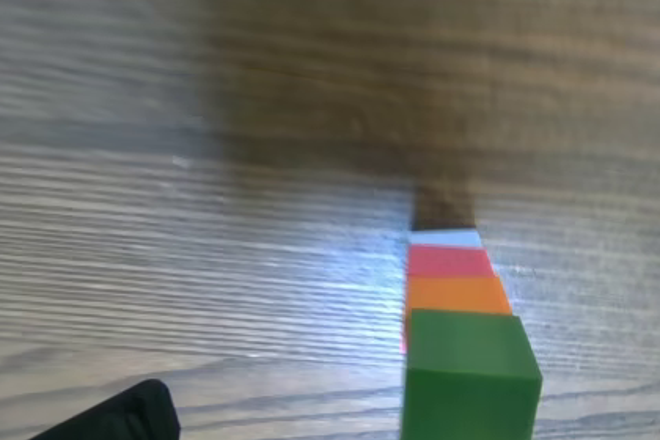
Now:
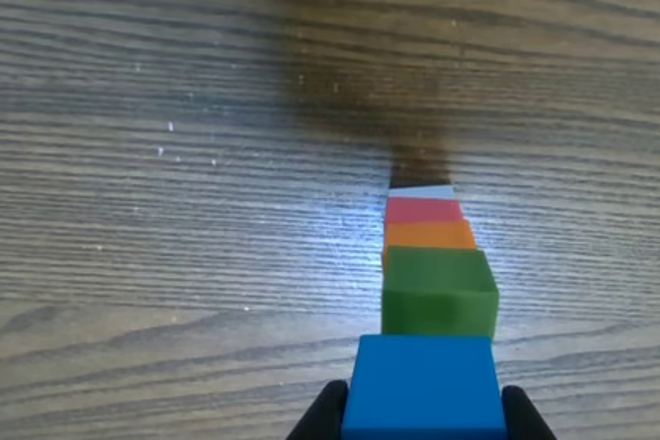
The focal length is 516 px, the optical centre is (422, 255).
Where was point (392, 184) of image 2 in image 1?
[413, 228]
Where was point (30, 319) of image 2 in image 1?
[25, 360]
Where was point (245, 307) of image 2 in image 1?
[252, 354]
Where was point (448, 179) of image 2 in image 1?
[474, 224]
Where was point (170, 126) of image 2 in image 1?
[179, 162]
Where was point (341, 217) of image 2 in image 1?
[357, 261]
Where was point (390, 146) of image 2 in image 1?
[412, 187]
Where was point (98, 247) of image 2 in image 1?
[99, 287]
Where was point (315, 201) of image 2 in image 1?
[329, 244]
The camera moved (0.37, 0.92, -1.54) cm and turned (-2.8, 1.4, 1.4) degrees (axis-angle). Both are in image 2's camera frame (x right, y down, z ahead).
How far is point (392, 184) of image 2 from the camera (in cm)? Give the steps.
Match in image 1: (413, 228)
Lens distortion: small
With the camera's turn undone = (413, 228) rotated by (2.8, -1.4, -1.4) degrees = (399, 203)
Parallax in y = 203 − 184 = 19 px
Pixels from centre = 203 − 255 = -52 px
Depth = (focal length × move down − pixels from centre × move ahead) ÷ parallax = (516 × 0.92 − (-52) × (-1.54)) ÷ 19 = (474.72 − 80.08) ÷ 19 = 394.64 ÷ 19 = 20.8 cm
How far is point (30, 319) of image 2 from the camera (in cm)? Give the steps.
Match in image 1: (25, 360)
Lens distortion: small
With the camera's turn undone = (25, 360) rotated by (2.8, -1.4, -1.4) degrees = (11, 346)
Parallax in y = 346 − 319 = 27 px
Pixels from centre = 346 − 255 = 91 px
Depth = (focal length × move down − pixels from centre × move ahead) ÷ parallax = (516 × 0.92 − 91 × (-1.54)) ÷ 27 = (474.72 − (-140.14)) ÷ 27 = 614.86 ÷ 27 = 22.8 cm
